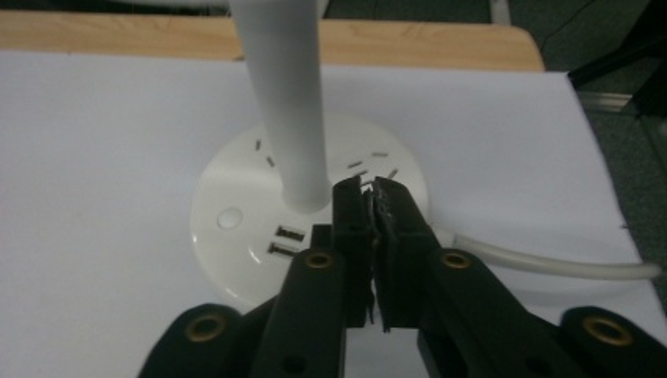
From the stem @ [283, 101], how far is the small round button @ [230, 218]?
About 73 millimeters
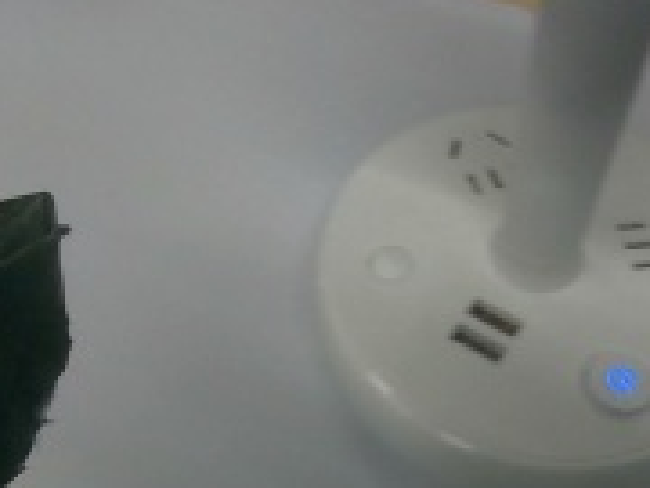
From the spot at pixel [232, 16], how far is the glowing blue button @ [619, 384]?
About 216 millimeters
